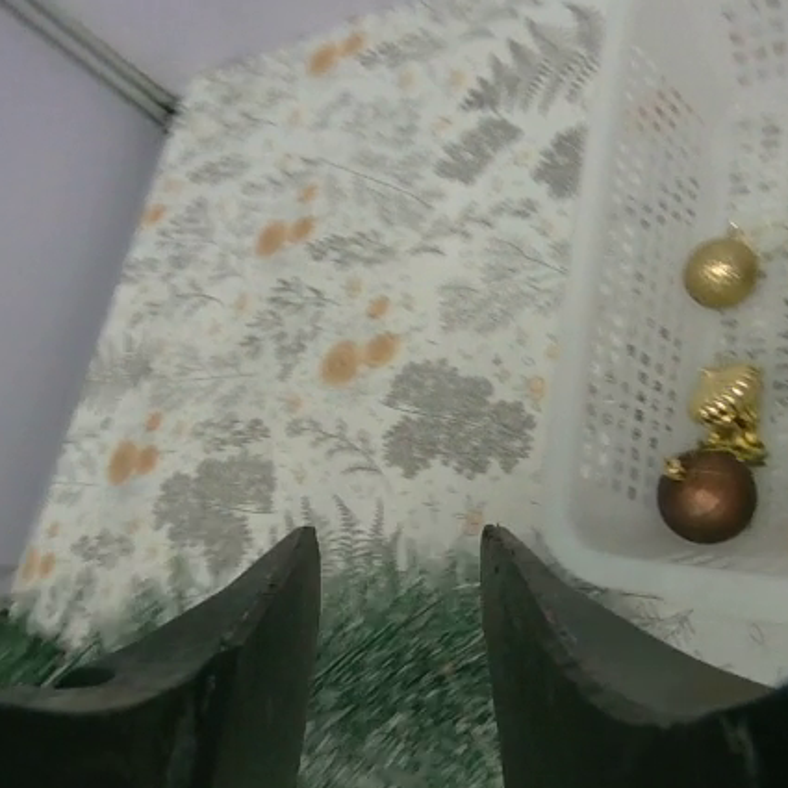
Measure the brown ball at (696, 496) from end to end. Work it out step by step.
True size ≈ 4.6 cm
Endpoints: (657, 496), (757, 496)
Size in the image = 757 - 657 = 100 px
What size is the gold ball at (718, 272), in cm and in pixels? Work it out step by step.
True size ≈ 3.8 cm
Endpoints: (685, 272), (759, 272)
Size in the image = 759 - 685 = 74 px
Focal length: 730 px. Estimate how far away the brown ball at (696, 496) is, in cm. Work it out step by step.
Depth = focal length · true size / size in the image = 730 · 4.6 / 100 = 33.6 cm
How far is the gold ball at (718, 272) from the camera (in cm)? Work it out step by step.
Depth = focal length · true size / size in the image = 730 · 3.8 / 74 = 37.5 cm
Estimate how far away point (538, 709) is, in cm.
8.3
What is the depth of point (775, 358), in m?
0.39
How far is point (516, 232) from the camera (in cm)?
52.2
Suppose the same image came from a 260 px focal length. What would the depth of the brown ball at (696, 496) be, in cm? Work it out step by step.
Depth = focal length · true size / size in the image = 260 · 4.6 / 100 = 12.0 cm
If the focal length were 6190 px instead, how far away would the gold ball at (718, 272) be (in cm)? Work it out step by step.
Depth = focal length · true size / size in the image = 6190 · 3.8 / 74 = 317.9 cm
